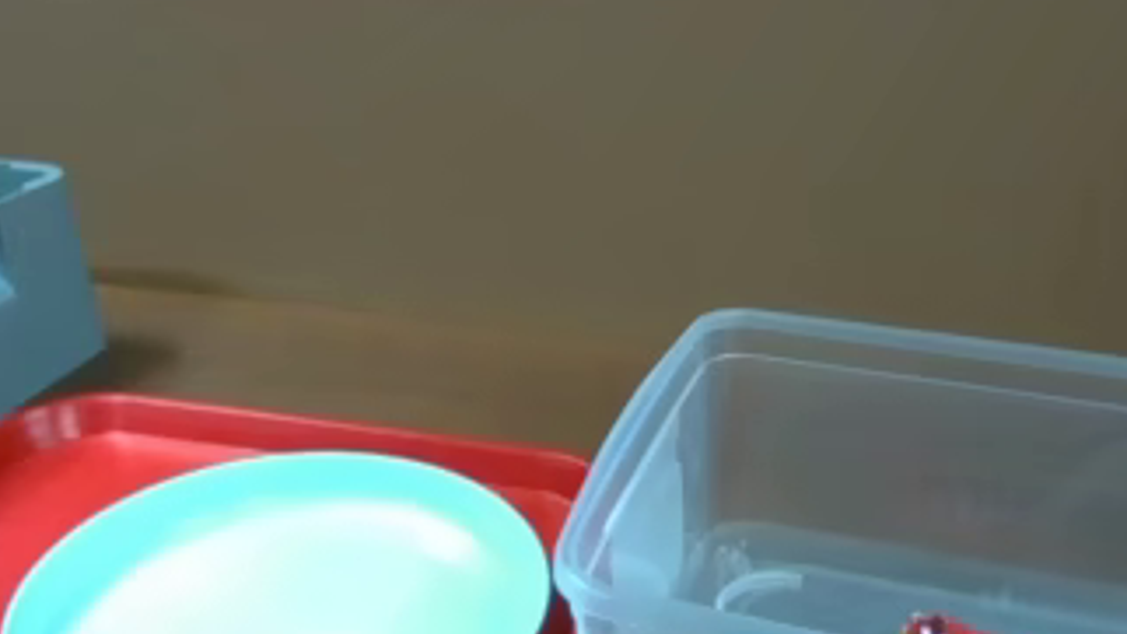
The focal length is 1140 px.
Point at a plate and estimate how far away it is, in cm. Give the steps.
Position in the image: (278, 621)
Endpoints: (5, 626), (540, 626)
Apparent span = 540 - 5 = 535 px
True span ~ 17.7 cm
Depth = focal length * true span / apparent span = 1140 * 17.7 / 535 = 37.7 cm
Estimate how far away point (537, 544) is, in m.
0.416
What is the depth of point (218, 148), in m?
0.669
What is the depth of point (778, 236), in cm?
59.5
